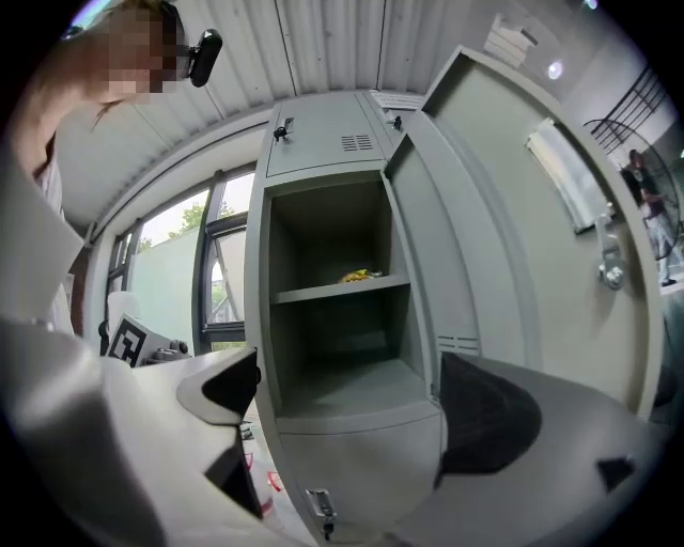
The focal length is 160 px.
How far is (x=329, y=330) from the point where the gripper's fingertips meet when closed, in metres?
0.53

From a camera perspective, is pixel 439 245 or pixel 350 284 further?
pixel 350 284

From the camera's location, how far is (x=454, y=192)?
0.497 ft

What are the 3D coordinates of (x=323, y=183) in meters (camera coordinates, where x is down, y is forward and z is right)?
(-0.187, 0.307, -0.046)

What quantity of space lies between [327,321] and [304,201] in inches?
17.36

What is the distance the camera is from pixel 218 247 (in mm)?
1139

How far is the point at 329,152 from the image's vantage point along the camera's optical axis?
0.31m

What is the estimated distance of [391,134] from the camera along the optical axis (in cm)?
32.4

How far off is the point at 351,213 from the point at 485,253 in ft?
1.29

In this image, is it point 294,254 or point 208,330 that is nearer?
point 294,254

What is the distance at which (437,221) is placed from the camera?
0.19 m

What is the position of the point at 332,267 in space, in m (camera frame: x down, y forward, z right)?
(-0.023, 0.668, -0.053)

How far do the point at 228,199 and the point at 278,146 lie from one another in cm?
136.8

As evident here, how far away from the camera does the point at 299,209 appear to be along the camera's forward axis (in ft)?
1.35

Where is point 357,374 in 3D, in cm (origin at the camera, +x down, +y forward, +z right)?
(25.5, 36.6, 3.0)

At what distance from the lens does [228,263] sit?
111.8cm

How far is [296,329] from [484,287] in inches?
18.14

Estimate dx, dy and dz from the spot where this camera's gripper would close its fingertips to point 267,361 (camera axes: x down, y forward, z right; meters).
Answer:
(0.086, 0.115, -0.116)

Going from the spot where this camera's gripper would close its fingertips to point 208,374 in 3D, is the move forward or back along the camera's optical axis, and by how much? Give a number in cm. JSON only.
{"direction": "back", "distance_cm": 5.5}

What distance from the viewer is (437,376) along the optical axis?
0.20m

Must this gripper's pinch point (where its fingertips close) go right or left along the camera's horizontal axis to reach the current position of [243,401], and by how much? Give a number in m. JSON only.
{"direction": "left", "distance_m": 0.052}

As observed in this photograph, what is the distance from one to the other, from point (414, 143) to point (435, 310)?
0.25 m

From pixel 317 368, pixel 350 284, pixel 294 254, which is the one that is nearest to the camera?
pixel 350 284

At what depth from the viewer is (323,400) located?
0.828ft

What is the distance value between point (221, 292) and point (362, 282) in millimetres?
1254

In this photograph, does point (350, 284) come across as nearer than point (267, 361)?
No

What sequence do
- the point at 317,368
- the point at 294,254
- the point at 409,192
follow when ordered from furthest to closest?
the point at 294,254 → the point at 317,368 → the point at 409,192
